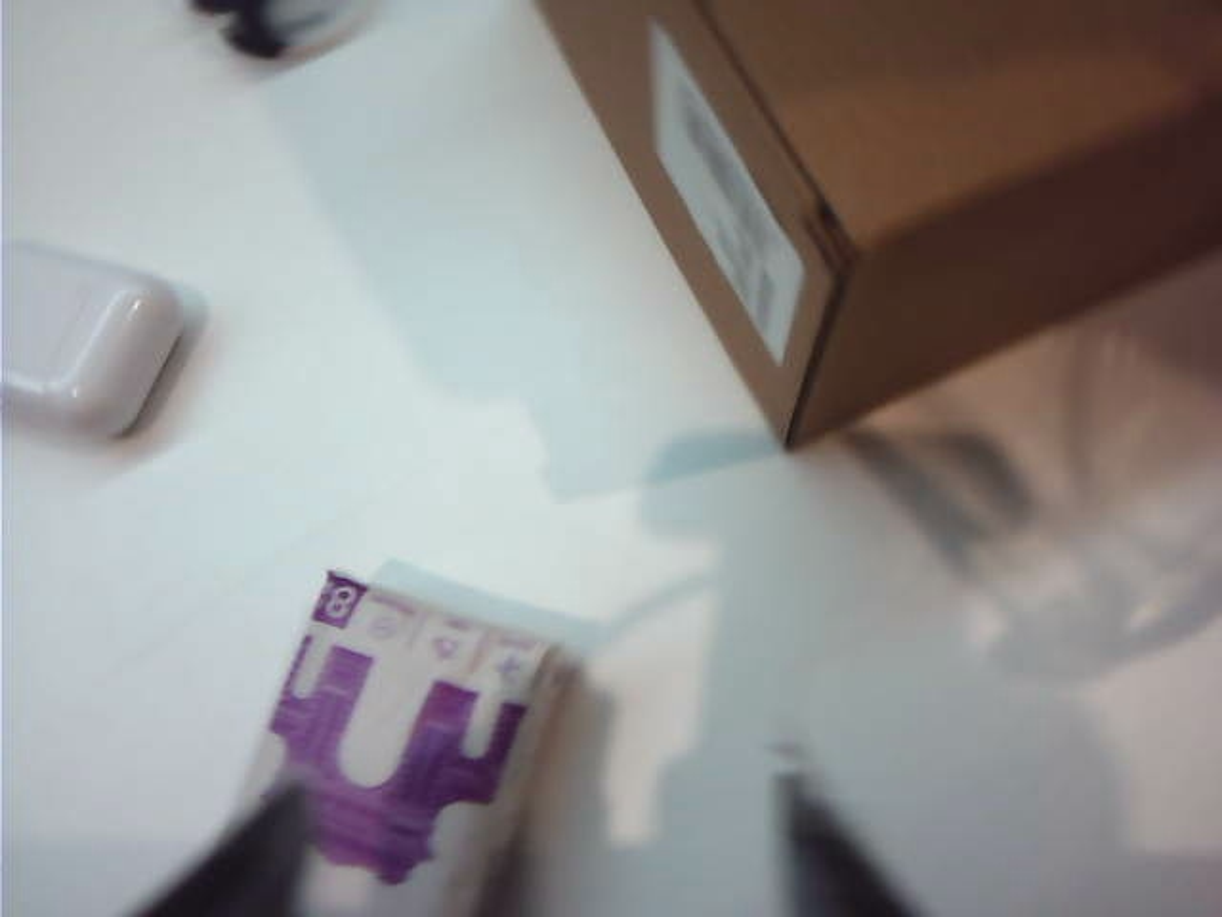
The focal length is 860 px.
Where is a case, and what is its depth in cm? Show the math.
Position in the image: (81, 341)
Endpoints: (61, 426), (104, 262)
Size in pixels = √((104 − 61)² + (426 − 262)²) = 170 px
Real size ≈ 4.4 cm
Depth = focal length × real size ÷ size in pixels = 860 × 4.4 ÷ 170 = 22.3 cm
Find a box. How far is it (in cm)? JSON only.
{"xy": [917, 170], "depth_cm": 12.9}
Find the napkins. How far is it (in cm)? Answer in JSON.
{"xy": [413, 746], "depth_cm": 16.1}
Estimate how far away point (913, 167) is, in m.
0.129
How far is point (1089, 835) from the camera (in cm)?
17.6
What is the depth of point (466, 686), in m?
0.165
